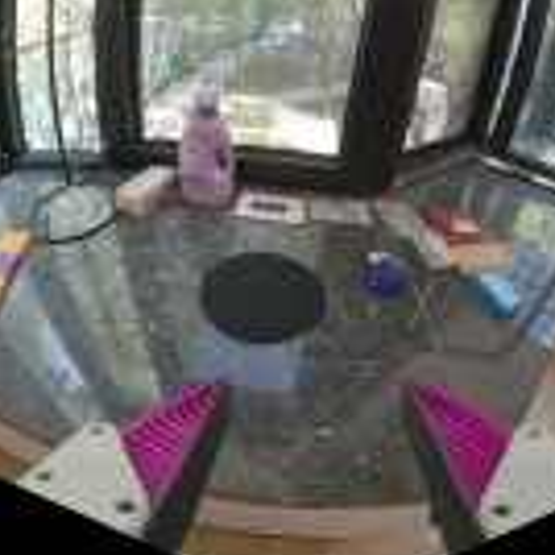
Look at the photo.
<question>Range to pixel (180, 374)?</question>
<answer>roughly 506 mm</answer>
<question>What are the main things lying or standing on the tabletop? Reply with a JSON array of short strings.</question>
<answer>["plastic bottle with a handle", "round black mat", "small round blue object", "several small boxes", "flat cards or packets", "thin black ring-shaped stand"]</answer>
<question>Please estimate how far pixel (312, 395) lies from the small light blue block at (490, 296).</question>
<answer>roughly 423 mm</answer>
<question>nearer the camera? pixel (242, 391) or pixel (407, 147)</question>
<answer>pixel (242, 391)</answer>
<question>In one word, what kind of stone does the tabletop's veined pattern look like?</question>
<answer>Marble</answer>
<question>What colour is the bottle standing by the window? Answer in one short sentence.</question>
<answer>The bottle is light purple.</answer>
